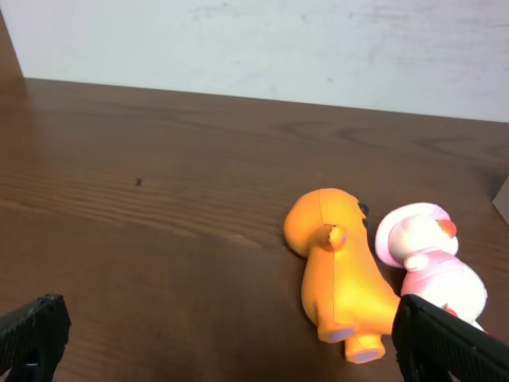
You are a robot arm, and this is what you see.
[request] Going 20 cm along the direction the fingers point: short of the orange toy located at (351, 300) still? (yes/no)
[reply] no
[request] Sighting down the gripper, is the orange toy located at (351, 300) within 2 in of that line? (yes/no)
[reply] no
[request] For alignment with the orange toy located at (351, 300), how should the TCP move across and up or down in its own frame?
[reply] right 8.2 cm and down 8.9 cm
